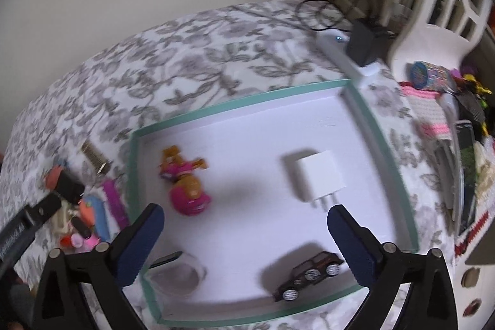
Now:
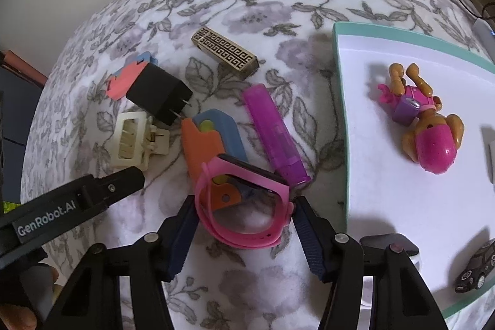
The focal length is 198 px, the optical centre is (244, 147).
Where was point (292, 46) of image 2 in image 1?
[126, 147]
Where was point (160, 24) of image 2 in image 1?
[68, 132]
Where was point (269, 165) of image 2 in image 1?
[117, 221]
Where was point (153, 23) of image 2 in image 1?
[65, 130]
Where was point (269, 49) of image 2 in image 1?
[115, 152]
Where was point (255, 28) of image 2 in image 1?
[111, 136]
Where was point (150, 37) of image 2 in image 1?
[64, 142]
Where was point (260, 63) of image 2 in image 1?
[111, 162]
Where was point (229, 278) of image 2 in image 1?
hidden
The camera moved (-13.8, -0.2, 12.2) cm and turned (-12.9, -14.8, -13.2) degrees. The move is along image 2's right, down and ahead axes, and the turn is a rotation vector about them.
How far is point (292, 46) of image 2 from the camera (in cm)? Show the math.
Same point in image 1: (126, 147)
Lens distortion: too large to triangulate
Depth ≈ 15.9 cm
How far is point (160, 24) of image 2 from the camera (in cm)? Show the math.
Same point in image 1: (68, 132)
Lens distortion: too large to triangulate
Depth ≈ 22.6 cm
